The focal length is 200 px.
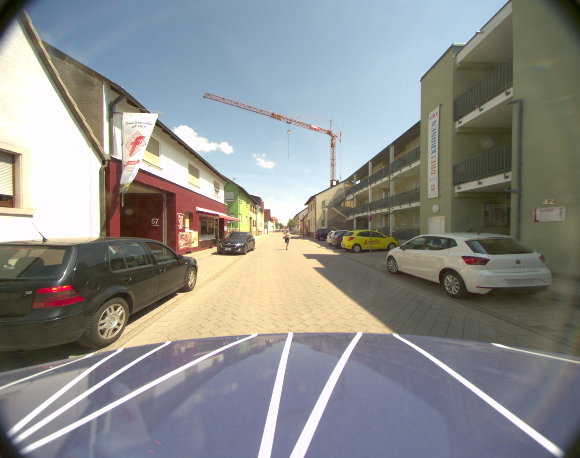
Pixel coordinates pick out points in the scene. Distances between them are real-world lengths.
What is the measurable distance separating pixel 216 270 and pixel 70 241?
14.4 ft

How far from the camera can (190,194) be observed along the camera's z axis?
42.1ft

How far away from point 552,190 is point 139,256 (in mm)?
10905

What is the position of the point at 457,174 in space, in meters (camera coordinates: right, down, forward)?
(7.79, -2.65, 9.56)

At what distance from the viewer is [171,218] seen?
11027 millimetres

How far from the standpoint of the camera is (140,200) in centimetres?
1087

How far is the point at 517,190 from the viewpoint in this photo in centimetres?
699

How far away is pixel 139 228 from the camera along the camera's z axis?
1092cm

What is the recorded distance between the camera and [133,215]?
35.8ft

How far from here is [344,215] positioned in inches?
1227

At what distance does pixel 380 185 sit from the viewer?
21816mm

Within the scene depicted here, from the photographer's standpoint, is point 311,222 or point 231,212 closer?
point 231,212

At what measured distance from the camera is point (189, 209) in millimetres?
12686

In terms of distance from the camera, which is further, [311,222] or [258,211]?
[258,211]

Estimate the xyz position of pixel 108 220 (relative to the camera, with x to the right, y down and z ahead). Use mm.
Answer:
(-6205, -365, 6909)

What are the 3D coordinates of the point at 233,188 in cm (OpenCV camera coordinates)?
(-766, -571, 2722)

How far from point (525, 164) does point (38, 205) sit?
14.3 metres

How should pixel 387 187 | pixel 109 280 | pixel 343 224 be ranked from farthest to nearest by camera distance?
pixel 343 224, pixel 387 187, pixel 109 280

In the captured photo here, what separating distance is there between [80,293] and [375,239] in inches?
544

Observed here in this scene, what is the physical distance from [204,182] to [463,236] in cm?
1634

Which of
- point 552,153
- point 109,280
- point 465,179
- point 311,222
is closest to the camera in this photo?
point 109,280

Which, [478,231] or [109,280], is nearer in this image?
[109,280]

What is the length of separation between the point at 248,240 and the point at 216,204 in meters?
5.87
